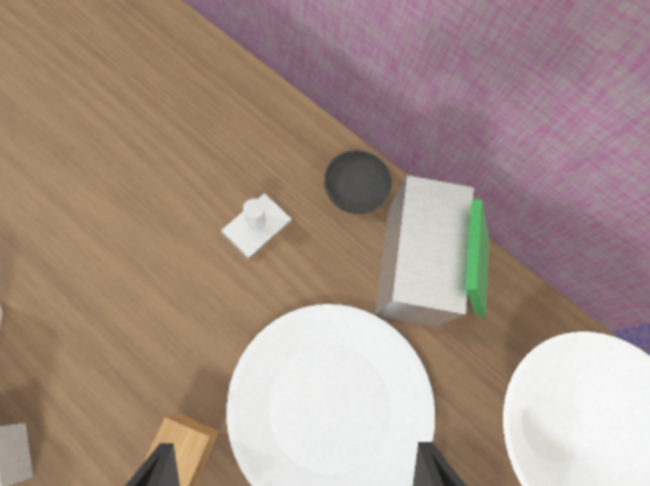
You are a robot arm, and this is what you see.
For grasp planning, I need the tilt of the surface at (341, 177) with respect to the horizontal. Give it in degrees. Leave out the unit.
0
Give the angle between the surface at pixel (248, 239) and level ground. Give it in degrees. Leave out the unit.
0
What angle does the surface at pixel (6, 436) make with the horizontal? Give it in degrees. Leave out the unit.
90
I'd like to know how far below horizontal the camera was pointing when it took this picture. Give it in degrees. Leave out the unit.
70
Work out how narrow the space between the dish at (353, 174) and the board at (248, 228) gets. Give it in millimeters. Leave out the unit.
49
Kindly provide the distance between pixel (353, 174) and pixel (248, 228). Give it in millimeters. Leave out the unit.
137
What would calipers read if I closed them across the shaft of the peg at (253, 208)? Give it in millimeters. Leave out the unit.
21
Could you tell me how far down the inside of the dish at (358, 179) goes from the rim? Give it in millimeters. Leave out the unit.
13
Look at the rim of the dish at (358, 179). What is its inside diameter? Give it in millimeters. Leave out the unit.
74
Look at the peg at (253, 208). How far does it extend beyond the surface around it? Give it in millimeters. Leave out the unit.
33
